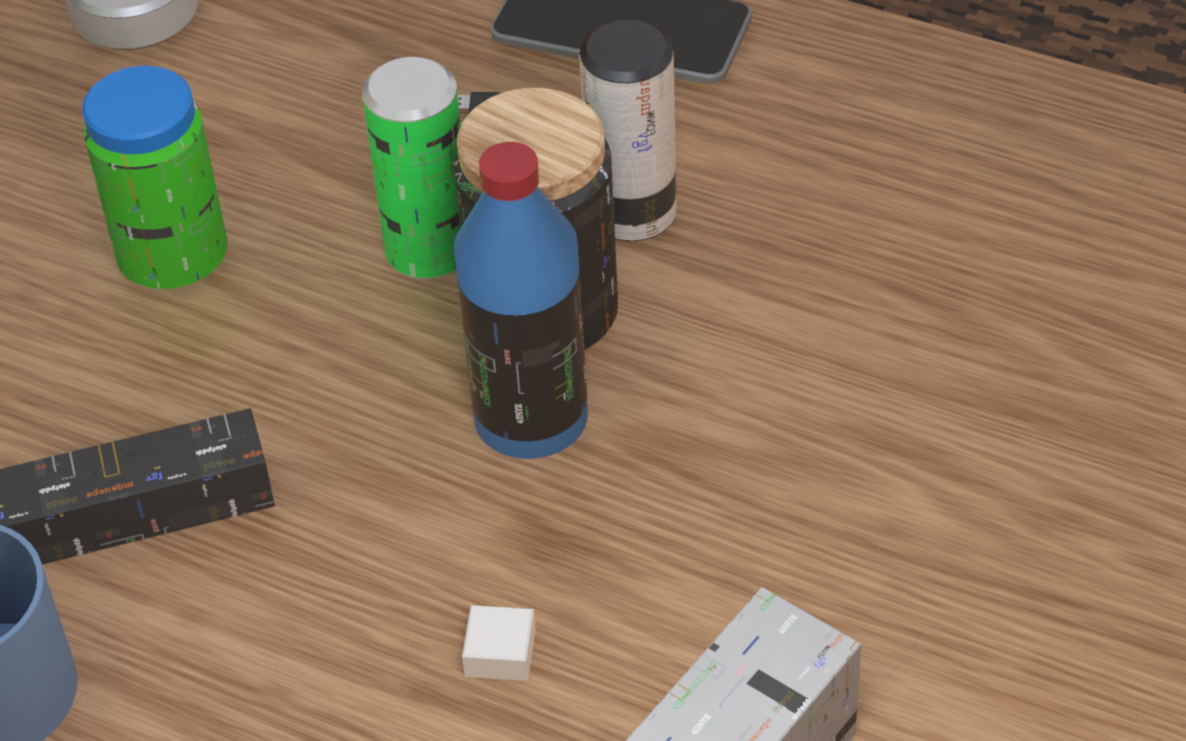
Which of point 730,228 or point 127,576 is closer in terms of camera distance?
point 127,576

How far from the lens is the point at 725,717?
1.169 meters

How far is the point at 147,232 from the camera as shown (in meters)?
1.437

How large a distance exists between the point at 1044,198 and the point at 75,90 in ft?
2.029

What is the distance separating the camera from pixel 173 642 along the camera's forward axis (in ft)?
4.291

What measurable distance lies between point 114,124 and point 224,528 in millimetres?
236

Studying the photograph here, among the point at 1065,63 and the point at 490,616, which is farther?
the point at 1065,63

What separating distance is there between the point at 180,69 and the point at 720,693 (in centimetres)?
64.6

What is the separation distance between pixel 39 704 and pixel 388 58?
536mm

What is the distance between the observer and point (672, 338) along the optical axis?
1.438 metres

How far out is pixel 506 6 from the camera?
5.345 ft

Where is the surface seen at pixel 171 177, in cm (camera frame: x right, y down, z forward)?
(-23.9, -10.9, 141.2)

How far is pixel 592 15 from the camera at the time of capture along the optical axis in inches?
63.78

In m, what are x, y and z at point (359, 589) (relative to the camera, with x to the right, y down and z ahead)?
(-0.124, 0.117, 1.326)

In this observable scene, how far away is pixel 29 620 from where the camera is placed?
1214 mm

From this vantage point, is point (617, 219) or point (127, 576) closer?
point (127, 576)

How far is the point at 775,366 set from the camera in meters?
1.421
